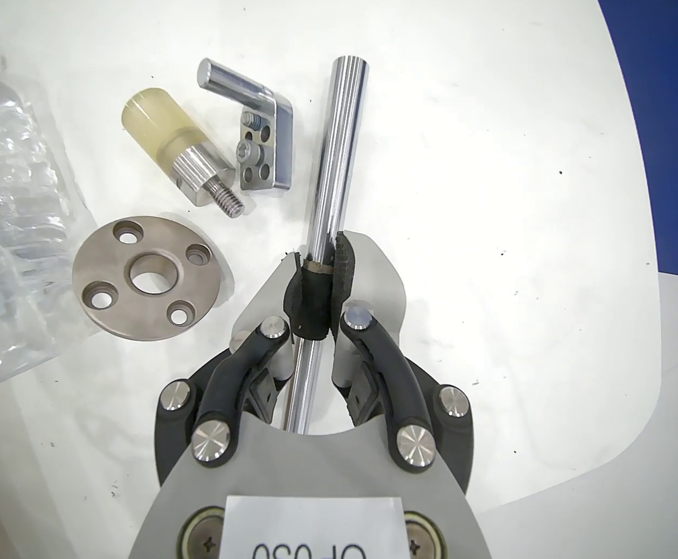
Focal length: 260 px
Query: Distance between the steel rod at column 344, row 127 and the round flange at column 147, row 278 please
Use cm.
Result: 12.2
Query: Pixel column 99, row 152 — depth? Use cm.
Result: 11.3
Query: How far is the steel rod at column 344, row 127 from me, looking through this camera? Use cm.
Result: 11.1
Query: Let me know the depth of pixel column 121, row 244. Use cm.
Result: 10.6
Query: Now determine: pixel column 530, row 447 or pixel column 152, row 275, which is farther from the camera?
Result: pixel column 530, row 447
